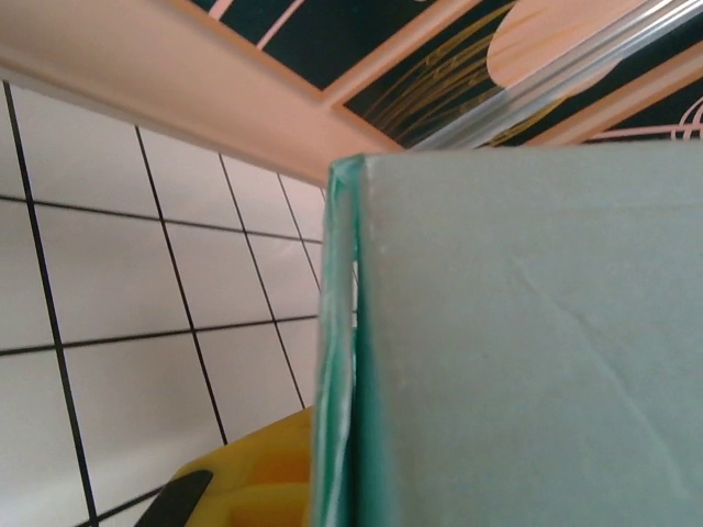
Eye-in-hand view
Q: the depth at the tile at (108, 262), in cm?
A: ~30.9 cm
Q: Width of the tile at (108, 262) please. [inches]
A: ~3.6 in
